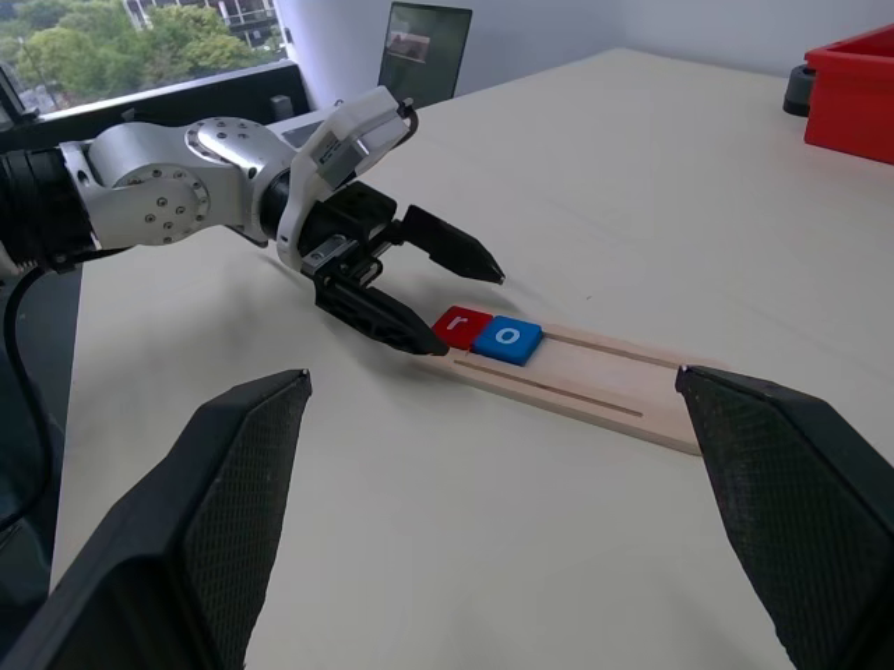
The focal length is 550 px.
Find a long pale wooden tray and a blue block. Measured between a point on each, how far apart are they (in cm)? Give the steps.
Long pale wooden tray: pixel (591, 377), depth ≈ 29.4 cm
Blue block: pixel (510, 341), depth ≈ 31.6 cm
Offset across the image ≈ 4.5 cm
Depth offset = 31.6 − 29.4 = 2.2 cm
Total distance = √(offset across the image² + depth offset²) = √(4.5² + 2.2²) = 5.0 cm
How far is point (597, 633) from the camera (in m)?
0.195
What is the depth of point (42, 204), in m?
0.278
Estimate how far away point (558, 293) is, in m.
0.363
